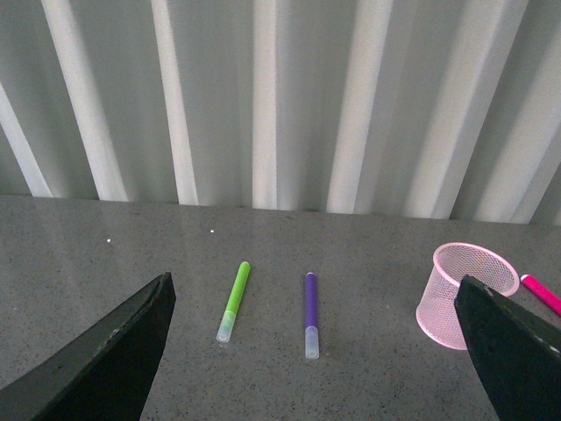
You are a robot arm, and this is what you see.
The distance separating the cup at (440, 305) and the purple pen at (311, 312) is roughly 15.4 centimetres.
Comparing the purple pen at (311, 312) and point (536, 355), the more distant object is the purple pen at (311, 312).
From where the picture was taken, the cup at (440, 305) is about 40.4 centimetres away.
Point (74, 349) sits 6.8 centimetres from the camera.
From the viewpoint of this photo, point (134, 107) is 61.4 centimetres away.
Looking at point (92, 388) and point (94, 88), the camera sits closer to point (92, 388).
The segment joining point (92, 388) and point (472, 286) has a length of 9.2 centimetres.
